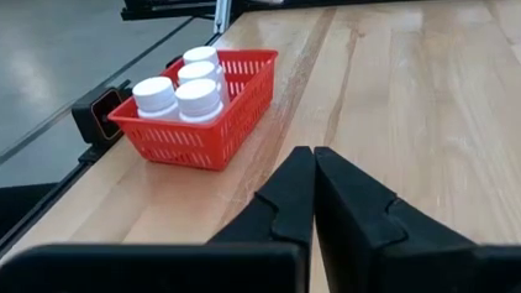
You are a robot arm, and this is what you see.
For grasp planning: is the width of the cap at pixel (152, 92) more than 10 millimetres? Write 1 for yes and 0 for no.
1
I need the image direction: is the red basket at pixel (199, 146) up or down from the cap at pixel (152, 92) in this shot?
down
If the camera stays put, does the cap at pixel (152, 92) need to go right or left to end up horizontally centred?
right
